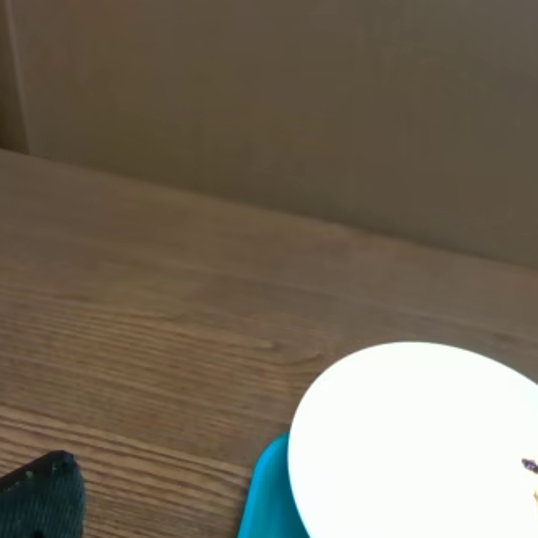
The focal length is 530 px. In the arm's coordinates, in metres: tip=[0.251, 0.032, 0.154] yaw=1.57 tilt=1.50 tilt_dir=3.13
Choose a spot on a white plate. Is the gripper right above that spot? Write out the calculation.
White plate: at (429, 511)
Going straight down, the gripper lands: below the picture
Gap right in the picture ≈ 0.081 m
Gap up in the picture ≈ 0.121 m
Picture right, in the arm's axes = (cos(yaw), sin(yaw)) = (cos(1.57), sin(1.57)) = (0.001, 1.000)
Picture up, in the arm's axes = (-sin(yaw), cos(yaw)) = (-1.000, 0.001)
Move = gap right · picture right + gap up · picture up = 0.081 · (0.001, 1.000) + 0.121 · (-1.000, 0.001) = (-0.121, 0.081) m
Goal = tip + move = (0.251, 0.032) + (-0.121, 0.081) = (0.130, 0.113) m
Length of the move = √((-0.121)² + 0.081²) = 0.146 m
Lined up (within 0.02 m)? 0.146 ≥ 0.02, so no
